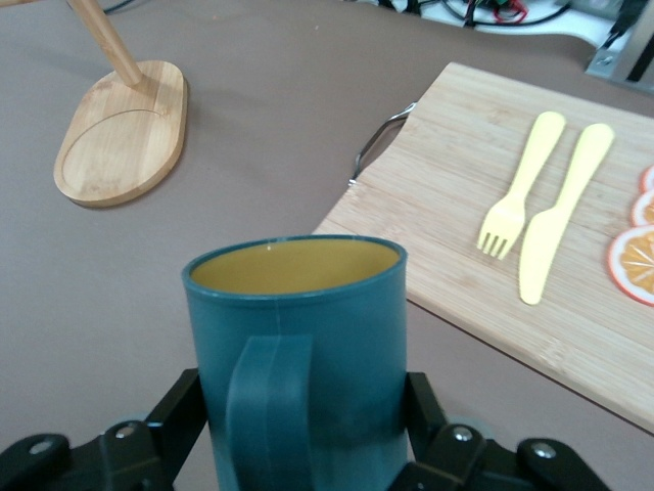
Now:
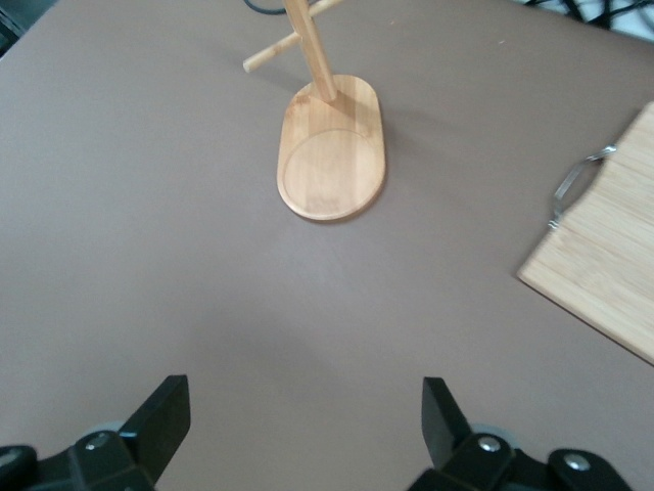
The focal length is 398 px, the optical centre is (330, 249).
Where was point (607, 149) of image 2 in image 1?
[409, 108]
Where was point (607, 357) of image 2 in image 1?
[410, 326]
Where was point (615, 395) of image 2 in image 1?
[418, 371]
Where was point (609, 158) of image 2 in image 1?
[409, 114]
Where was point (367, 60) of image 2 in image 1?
[183, 50]
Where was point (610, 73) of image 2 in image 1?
[416, 47]
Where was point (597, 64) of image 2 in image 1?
[404, 41]
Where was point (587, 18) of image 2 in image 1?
[399, 9]
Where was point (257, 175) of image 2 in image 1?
[37, 164]
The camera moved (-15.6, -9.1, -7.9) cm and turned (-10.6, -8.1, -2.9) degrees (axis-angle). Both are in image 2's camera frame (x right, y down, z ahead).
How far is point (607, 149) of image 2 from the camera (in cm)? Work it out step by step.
In image 1: (409, 108)
Lens distortion: small
Corrected for the turn = (409, 108) rotated by (10.6, 8.1, 2.9) degrees = (490, 16)
Shift in y = 16 - 149 = -133 px
Pixels from centre = 16 - 249 = -233 px
Depth = (focal length * move down - pixels from centre * move ahead) / shift = (398 * (-9.1) - (-233) * (-7.9)) / (-133) = (-3621.8 - 1840.7) / (-133) = -5462.5 / (-133) = 41.1 cm
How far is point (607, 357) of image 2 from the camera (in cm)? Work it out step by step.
In image 1: (410, 326)
Lens distortion: small
Corrected for the turn = (410, 326) rotated by (10.6, 8.1, 2.9) degrees = (466, 258)
Shift in x = 466 - 607 = -141 px
Pixels from centre = 466 - 330 = 136 px
Depth = (focal length * move right - pixels from centre * move ahead) / shift = (398 * (-15.6) - 136 * (-7.9)) / (-141) = (-6208.8 - (-1074.4)) / (-141) = -5134.4 / (-141) = 36.4 cm
